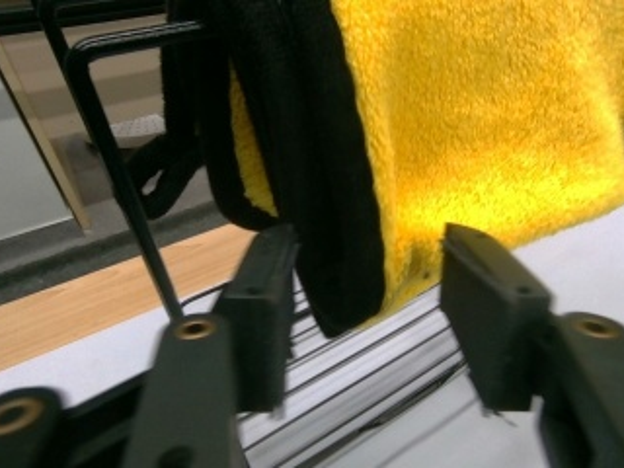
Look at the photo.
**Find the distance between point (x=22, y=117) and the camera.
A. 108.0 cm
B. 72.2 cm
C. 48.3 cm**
A. 108.0 cm

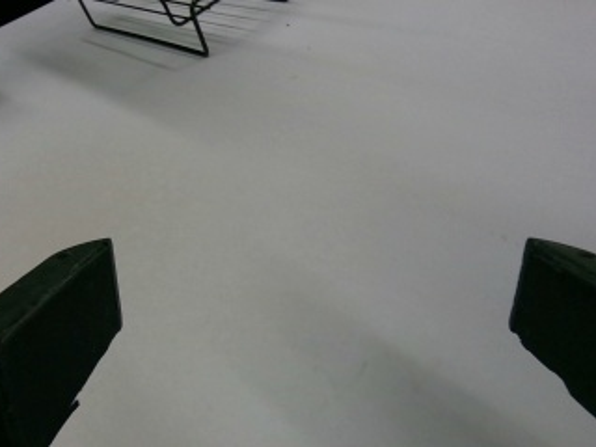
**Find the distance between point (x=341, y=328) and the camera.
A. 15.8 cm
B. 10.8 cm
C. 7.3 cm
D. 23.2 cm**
A. 15.8 cm

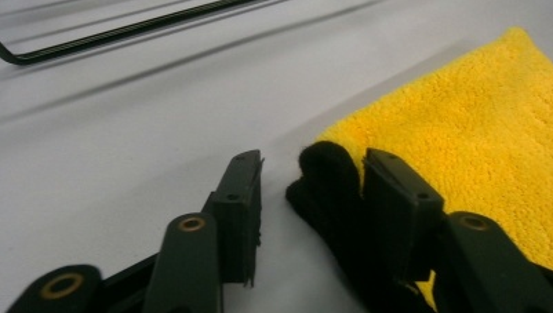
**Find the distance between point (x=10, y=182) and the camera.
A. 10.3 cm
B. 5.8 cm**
A. 10.3 cm

